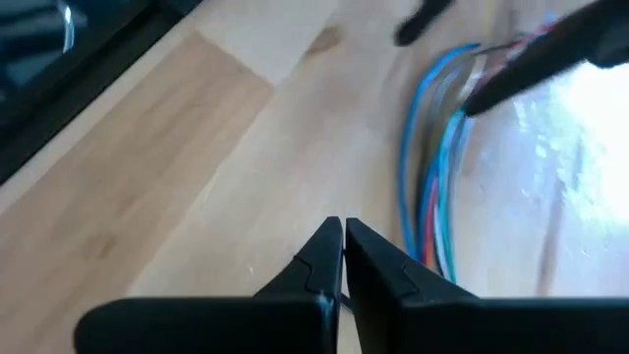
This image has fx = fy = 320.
Does the spot at pixel column 487, row 192 or the spot at pixel column 579, row 21 sit farther from the camera?
The spot at pixel column 487, row 192

Does the spot at pixel column 413, row 23 or the spot at pixel column 232, row 198 sit farther from the camera?
The spot at pixel column 232, row 198

Does the spot at pixel column 512, row 142 or the spot at pixel column 24, row 310 sit farther from the camera?
The spot at pixel column 512, row 142

